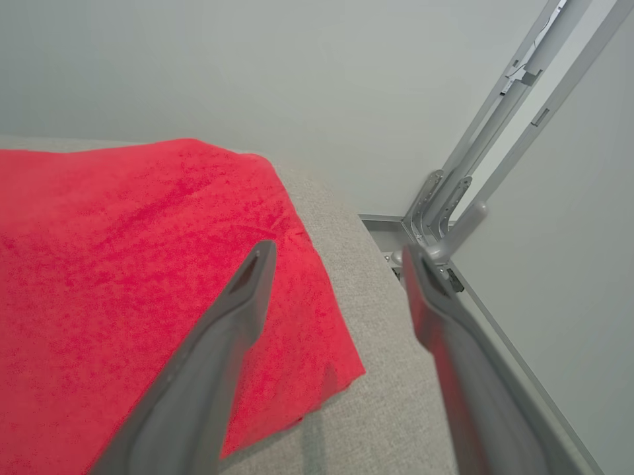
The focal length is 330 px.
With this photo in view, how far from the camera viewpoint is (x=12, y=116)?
1.599 feet

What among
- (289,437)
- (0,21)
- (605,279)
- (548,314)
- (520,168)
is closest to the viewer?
(289,437)

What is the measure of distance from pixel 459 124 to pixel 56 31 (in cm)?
72.8

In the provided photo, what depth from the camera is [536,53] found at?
1.892 feet

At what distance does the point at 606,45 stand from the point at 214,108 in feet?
2.119

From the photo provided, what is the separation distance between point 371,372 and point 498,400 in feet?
0.510

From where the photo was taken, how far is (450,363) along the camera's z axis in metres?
0.071

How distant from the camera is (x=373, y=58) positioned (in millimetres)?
558

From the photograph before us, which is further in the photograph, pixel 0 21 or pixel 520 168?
pixel 520 168

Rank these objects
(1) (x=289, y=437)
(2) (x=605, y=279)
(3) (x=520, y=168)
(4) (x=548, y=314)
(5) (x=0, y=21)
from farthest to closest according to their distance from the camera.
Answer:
(3) (x=520, y=168), (4) (x=548, y=314), (2) (x=605, y=279), (5) (x=0, y=21), (1) (x=289, y=437)

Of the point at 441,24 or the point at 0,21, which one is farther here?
the point at 441,24

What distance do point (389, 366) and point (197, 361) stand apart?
6.97 inches

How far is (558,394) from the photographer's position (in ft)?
1.724

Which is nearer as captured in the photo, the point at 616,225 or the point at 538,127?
the point at 616,225

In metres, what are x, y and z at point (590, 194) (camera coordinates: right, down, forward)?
(0.429, -0.067, 0.463)

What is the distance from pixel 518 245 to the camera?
1.898 ft

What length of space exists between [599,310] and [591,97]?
342 mm

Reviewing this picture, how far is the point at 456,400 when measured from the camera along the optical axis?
66 mm

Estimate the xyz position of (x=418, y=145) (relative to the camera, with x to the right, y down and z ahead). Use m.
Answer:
(0.234, -0.214, 0.725)

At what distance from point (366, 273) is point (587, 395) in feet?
1.659

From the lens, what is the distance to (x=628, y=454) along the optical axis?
1.395ft

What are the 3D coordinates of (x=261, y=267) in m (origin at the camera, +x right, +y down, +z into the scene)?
(-0.016, 0.009, 0.094)

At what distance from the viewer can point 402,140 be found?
705mm
